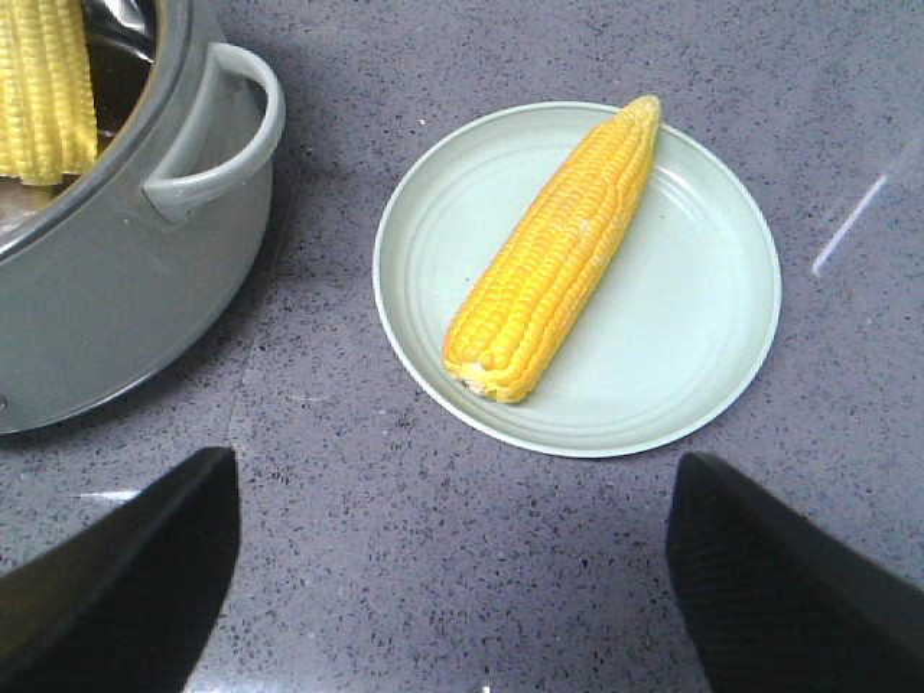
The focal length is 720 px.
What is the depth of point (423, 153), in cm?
41.2
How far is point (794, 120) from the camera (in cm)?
42.1
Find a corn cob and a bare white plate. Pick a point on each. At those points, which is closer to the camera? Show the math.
Corn cob: at (517, 314), depth ≈ 31.0 cm
Bare white plate: at (672, 338), depth ≈ 35.1 cm
Depths: 31.0 < 35.1
Closer to the camera: corn cob
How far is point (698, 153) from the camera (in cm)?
37.7
